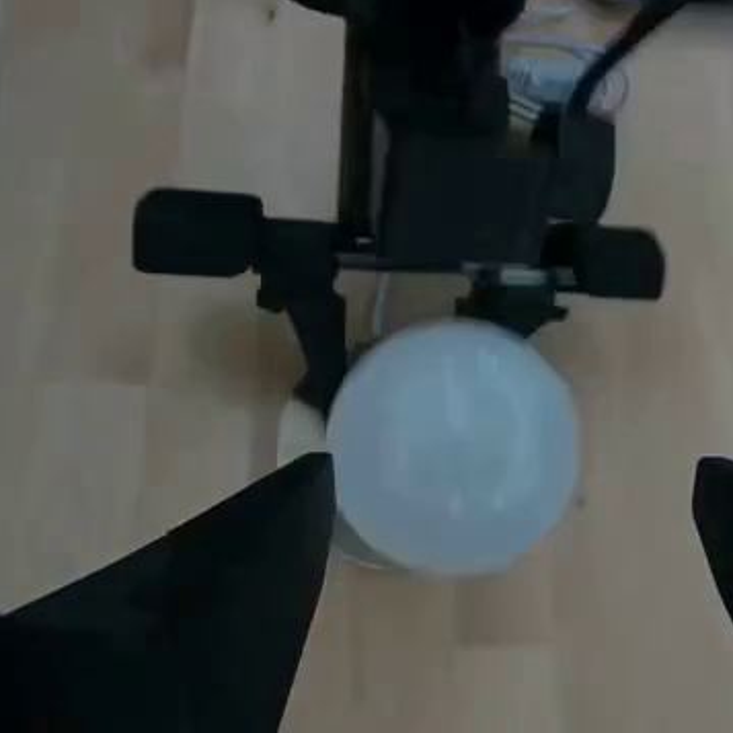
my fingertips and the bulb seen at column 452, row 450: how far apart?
5 cm
